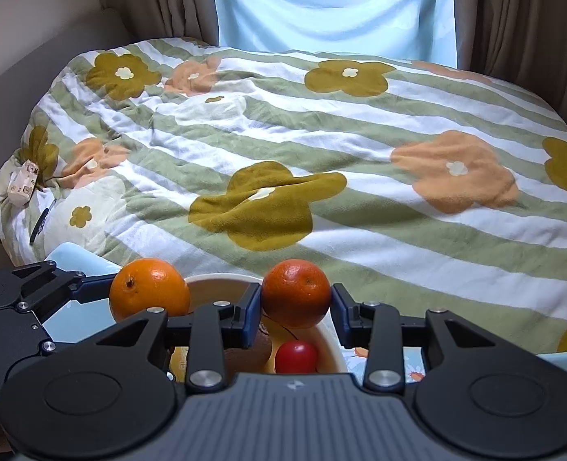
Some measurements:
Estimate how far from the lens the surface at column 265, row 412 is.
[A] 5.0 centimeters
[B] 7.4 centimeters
A
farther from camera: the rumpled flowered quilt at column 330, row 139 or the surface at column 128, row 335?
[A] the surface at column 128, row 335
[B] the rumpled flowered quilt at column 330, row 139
B
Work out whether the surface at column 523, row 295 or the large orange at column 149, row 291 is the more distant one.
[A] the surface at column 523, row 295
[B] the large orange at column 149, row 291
A
